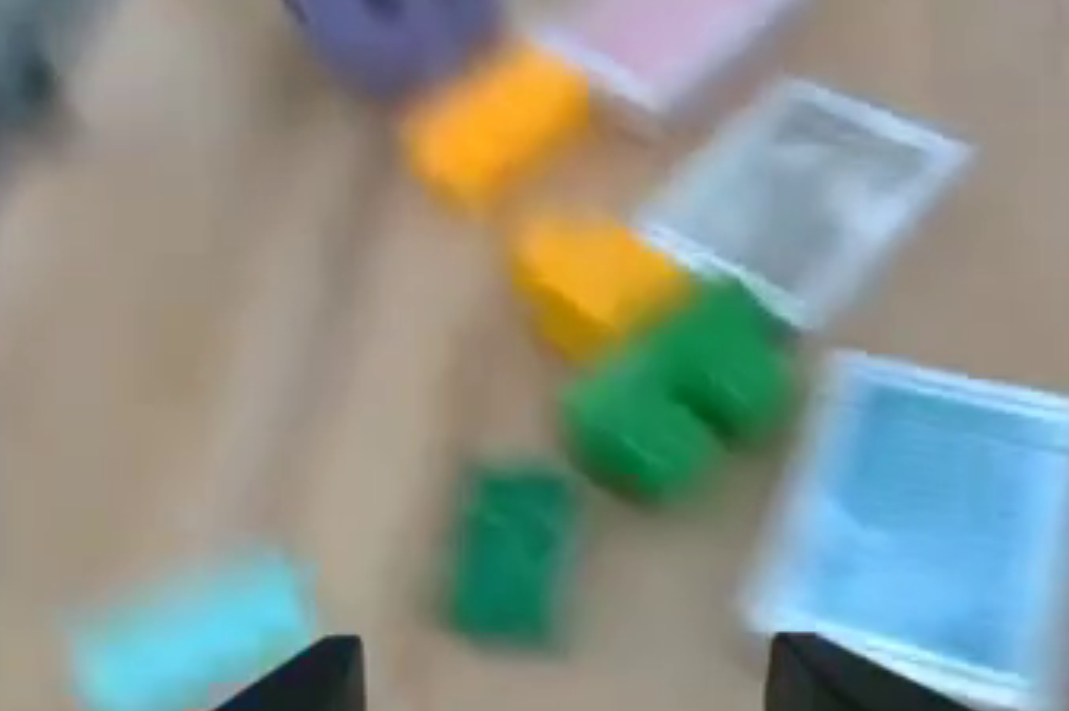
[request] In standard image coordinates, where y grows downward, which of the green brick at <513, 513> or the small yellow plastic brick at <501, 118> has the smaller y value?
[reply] the small yellow plastic brick
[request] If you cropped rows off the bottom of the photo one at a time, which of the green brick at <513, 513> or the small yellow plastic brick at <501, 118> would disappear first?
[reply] the green brick
